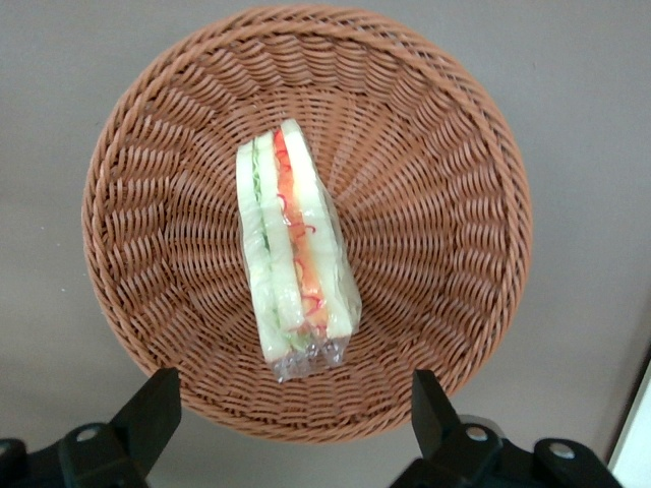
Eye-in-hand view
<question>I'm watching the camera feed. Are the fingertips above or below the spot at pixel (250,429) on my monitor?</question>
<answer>Above.</answer>
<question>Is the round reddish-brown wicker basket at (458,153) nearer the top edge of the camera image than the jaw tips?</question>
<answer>Yes.</answer>
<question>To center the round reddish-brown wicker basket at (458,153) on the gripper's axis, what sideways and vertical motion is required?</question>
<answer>9.9 cm right; 9.9 cm up.</answer>
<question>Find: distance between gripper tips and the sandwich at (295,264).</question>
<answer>Around 6.1 cm.</answer>
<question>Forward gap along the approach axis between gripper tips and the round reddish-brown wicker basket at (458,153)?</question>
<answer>Around 11.6 cm.</answer>
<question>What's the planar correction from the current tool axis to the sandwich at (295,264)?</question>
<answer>0.5 cm left; 3.7 cm up.</answer>
